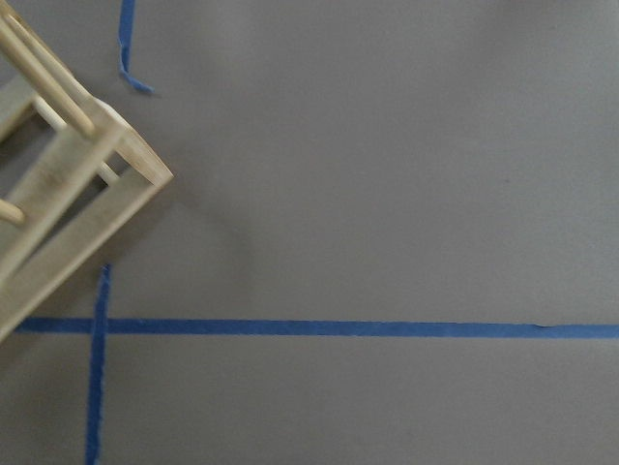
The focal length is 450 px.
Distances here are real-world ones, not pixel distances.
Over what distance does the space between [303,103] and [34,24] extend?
213 millimetres

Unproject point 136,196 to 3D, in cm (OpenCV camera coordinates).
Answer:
(-11.8, -2.6, 30.6)

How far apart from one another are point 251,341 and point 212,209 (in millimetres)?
96

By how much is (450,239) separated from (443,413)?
119mm

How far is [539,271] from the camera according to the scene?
32.4 centimetres

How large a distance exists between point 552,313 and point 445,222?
0.098m

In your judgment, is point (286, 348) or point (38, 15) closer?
point (286, 348)

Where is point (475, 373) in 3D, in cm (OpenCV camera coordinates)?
(11.3, 9.5, 30.8)

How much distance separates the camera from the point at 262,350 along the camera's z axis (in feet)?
1.000

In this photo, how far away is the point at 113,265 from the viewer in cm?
30.9

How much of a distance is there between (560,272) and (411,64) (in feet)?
0.630

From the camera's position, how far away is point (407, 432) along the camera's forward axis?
0.300m

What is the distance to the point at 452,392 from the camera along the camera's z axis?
0.306m

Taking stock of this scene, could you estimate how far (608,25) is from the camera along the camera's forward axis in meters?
0.369

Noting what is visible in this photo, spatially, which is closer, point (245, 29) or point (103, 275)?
point (103, 275)

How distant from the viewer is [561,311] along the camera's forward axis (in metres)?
0.319

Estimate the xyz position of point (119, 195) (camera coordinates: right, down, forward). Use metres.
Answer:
(-0.128, -0.027, 0.303)

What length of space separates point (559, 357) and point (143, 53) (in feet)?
1.230

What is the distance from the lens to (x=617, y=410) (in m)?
0.309

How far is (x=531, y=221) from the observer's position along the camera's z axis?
33.1 cm

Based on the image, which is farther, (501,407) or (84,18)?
(84,18)
